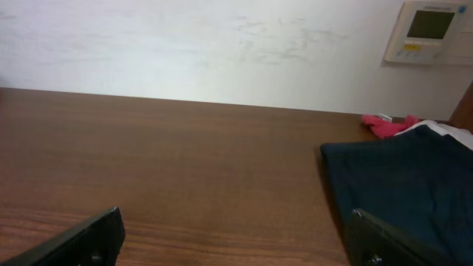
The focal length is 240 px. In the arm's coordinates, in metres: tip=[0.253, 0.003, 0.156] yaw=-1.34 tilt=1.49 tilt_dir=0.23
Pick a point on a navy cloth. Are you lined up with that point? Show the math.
Navy cloth: pixel (401, 176)
Where the gripper would land if lowered straight down: below the image
Offset right in the image ≈ 0.262 m
Offset up in the image ≈ 0.217 m
Image right, in the arm's axes = (cos(yaw), sin(yaw)) = (cos(-1.34), sin(-1.34)) = (0.229, -0.973)
Image up, in the arm's axes = (-sin(yaw), cos(yaw)) = (0.973, 0.229)
Move = offset right × image right + offset up × image up = 0.262 × (0.229, -0.973) + 0.217 × (0.973, 0.229) = (0.271, -0.205) m
Goal = tip + move = (0.253, 0.003) + (0.271, -0.205) = (0.524, -0.202) m
Length of the move = √(0.271² + (-0.205)²) = 0.340 m
Lined up (within 0.02 m)? 0.340 ≥ 0.02, so no
